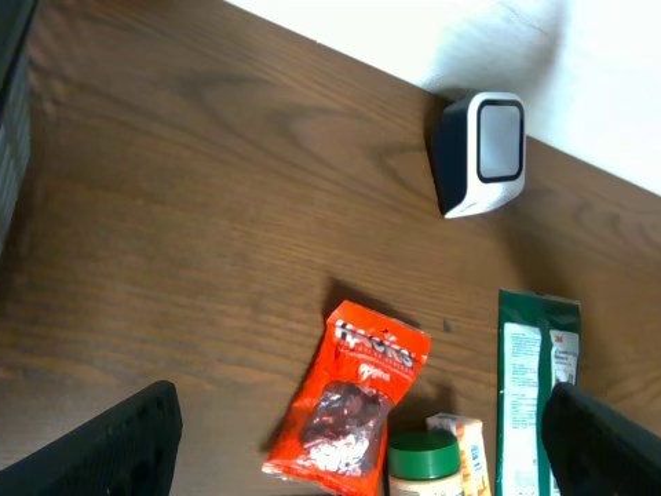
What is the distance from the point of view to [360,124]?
1.571 feet

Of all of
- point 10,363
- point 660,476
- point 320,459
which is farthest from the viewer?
point 320,459

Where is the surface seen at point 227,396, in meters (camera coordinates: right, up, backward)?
(-0.084, -0.121, -0.372)

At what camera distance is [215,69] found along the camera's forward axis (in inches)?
16.45

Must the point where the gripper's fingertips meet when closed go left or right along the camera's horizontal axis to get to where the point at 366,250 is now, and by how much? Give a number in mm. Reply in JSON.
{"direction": "right", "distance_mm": 33}

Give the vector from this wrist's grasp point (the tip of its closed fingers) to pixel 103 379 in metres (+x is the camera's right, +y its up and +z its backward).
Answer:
(-0.171, -0.063, -0.242)

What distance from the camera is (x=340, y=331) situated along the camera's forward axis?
401mm

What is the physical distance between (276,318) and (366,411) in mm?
113

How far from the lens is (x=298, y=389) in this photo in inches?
15.68

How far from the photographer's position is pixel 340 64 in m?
0.48

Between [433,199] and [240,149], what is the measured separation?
222 millimetres

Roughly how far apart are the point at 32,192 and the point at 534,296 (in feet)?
1.74

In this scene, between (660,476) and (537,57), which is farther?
(537,57)

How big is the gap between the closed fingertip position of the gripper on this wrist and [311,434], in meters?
0.30

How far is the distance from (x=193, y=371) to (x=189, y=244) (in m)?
0.10

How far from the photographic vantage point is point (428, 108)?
52.8cm

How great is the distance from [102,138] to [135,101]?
4.3 cm

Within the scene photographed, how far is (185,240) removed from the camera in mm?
379

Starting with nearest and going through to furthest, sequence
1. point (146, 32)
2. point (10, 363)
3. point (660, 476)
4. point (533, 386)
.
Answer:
point (660, 476) < point (10, 363) < point (146, 32) < point (533, 386)

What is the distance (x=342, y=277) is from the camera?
1.435 feet

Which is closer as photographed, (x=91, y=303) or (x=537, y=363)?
(x=91, y=303)

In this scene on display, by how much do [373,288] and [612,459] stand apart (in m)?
0.38

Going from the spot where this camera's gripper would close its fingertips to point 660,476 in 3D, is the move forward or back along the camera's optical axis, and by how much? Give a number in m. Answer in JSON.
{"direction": "back", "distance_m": 0.038}

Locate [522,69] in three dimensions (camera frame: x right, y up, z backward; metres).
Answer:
(0.213, 0.198, -0.482)

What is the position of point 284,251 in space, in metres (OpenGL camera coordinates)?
(-0.042, -0.003, -0.416)

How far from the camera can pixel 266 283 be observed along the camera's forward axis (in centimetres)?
40.4
